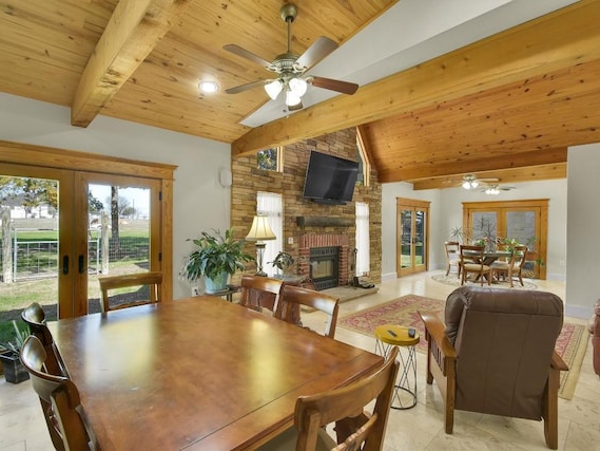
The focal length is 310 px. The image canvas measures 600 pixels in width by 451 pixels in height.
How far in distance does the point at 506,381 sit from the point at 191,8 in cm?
342

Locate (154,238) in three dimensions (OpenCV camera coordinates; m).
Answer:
(-1.77, 0.15, 3.70)

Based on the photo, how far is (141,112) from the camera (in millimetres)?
3390

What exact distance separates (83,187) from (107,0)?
182cm

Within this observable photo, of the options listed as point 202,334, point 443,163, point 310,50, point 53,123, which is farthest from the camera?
point 443,163

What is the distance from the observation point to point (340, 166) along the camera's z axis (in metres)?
5.78

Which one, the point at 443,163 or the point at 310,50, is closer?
the point at 310,50

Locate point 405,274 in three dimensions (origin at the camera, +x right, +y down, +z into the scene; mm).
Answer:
(2840, 1308, 8276)

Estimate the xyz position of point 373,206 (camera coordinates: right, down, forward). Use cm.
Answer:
(170, -44, 708)

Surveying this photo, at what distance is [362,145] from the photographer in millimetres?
6751

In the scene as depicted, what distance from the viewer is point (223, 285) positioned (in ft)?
11.9

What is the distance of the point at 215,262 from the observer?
138 inches

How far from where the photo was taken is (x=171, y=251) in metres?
3.82

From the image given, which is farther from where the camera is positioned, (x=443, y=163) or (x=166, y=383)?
(x=443, y=163)

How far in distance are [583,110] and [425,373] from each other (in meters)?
4.16

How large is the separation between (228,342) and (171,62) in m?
2.60

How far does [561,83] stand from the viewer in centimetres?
398

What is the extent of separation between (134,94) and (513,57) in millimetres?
3343

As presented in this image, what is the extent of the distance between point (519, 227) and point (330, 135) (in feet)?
20.0

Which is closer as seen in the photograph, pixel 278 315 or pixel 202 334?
pixel 202 334

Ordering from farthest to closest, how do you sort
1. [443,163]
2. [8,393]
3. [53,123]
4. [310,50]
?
1. [443,163]
2. [53,123]
3. [8,393]
4. [310,50]

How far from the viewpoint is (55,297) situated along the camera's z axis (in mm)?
3054

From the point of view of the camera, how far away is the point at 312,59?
201 centimetres
